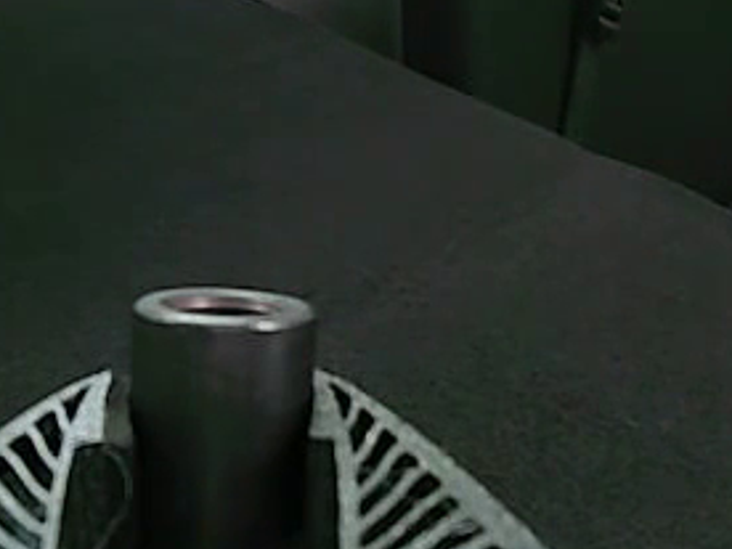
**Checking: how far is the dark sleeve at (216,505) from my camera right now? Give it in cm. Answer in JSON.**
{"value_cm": 12.6}

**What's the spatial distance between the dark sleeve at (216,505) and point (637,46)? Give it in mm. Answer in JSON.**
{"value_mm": 854}

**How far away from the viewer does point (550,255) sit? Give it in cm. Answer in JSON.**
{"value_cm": 42.9}

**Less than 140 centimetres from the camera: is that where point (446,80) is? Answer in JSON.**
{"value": true}

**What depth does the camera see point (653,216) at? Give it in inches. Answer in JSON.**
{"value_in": 18.4}

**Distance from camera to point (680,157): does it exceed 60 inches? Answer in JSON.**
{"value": false}

